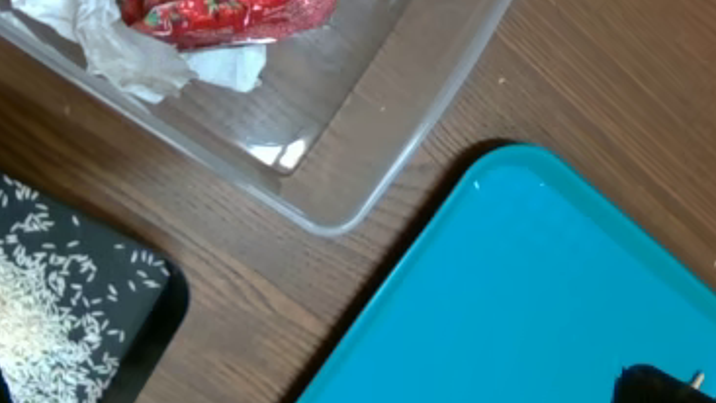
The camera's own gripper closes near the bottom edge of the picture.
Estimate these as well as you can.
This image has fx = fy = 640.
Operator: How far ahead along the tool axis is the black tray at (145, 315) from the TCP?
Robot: 221 millimeters
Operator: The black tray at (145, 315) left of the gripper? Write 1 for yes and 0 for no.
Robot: 1
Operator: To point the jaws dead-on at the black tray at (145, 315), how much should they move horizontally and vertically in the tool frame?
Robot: 97 millimeters to the left / 169 millimeters down
